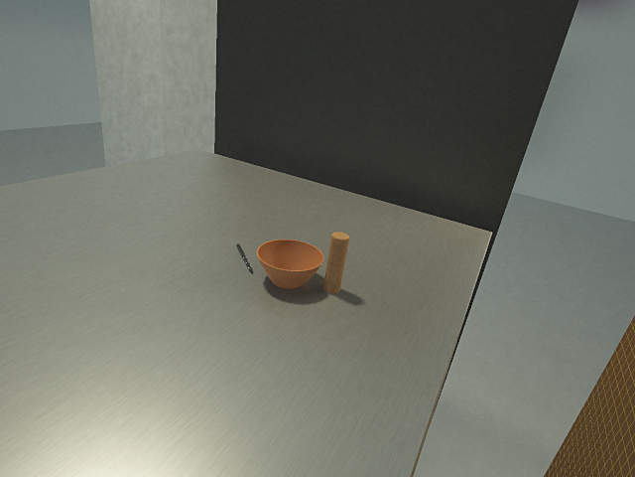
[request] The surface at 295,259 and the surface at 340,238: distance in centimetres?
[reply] 10
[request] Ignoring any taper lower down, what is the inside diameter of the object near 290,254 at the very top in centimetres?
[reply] 9
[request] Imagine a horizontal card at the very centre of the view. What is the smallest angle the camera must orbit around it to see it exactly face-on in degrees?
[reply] 65
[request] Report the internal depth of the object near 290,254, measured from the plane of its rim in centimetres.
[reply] 4
